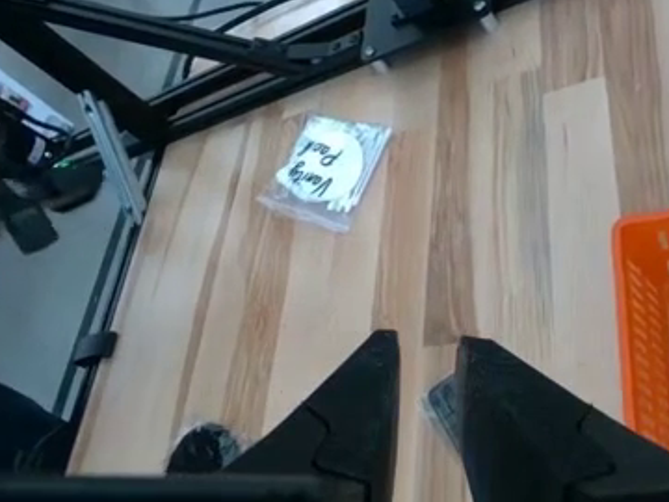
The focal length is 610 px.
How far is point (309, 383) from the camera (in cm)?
43.9
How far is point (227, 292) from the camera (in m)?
0.54
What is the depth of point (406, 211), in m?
0.46
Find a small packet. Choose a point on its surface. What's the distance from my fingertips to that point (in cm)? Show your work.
Where the fingertips would meet: at (427, 353), depth: about 10.9 cm
Small packet: at (314, 192), depth: about 50.5 cm
Ahead = object depth - fingertip depth = 50.5 - 10.9 = 39.6 cm
Right of the fingertips: about -5.5 cm
Down from the fingertips: about -6.6 cm
Total distance = sqrt(ahead^2 + right^2 + down^2) = sqrt(39.6^2 + (-5.5)^2 + (-6.6)^2) = 40.5 cm
